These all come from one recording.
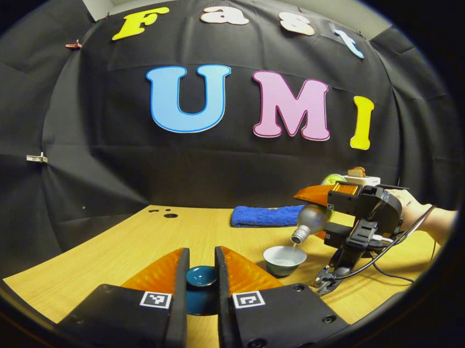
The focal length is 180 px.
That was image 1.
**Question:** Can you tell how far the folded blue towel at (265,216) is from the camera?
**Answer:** 604 millimeters

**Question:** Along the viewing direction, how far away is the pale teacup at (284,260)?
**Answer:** 284 millimeters

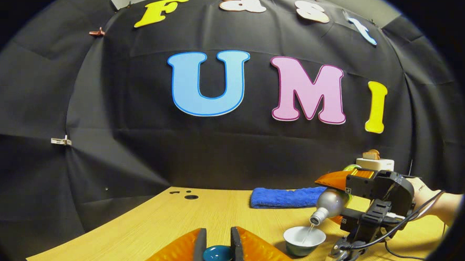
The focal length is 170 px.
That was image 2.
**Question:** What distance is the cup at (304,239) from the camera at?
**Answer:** 232 millimeters

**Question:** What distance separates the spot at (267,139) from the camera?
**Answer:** 674 millimeters

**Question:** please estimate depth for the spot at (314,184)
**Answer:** 686 millimeters

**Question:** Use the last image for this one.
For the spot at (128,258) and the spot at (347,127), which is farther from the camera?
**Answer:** the spot at (347,127)

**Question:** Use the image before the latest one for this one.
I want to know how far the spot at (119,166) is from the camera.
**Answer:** 620 millimeters

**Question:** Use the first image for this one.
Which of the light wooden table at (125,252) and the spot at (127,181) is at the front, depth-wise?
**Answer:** the light wooden table at (125,252)

